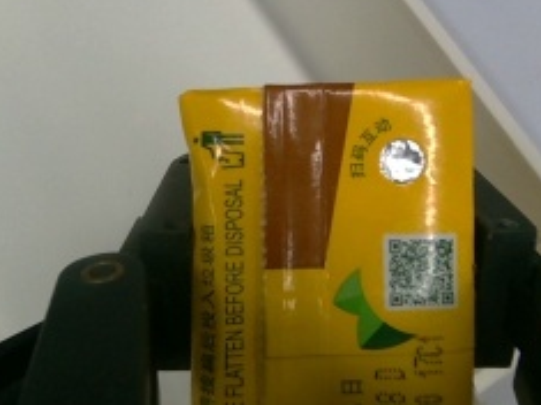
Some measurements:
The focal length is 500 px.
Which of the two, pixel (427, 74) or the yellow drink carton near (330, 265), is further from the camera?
Pixel (427, 74).
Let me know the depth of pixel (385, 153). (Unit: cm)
The camera is 7.2 centimeters from pixel (385, 153).
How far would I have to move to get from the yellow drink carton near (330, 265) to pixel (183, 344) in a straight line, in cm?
roughly 2.6 centimeters
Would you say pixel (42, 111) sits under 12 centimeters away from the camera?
no
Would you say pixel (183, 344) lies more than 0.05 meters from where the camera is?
yes
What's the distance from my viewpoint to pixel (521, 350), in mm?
Approximately 76 millimeters.
